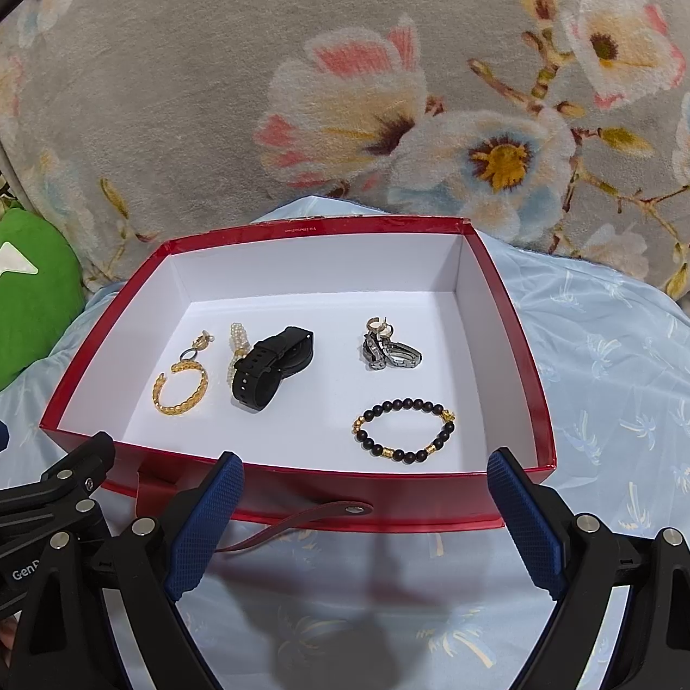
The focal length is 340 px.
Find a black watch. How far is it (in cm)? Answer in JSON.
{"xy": [273, 369], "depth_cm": 26.7}
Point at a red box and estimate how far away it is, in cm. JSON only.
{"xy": [367, 496], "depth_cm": 15.5}
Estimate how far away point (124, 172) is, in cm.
28.3
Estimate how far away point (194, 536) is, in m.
0.07
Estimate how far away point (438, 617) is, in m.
0.16
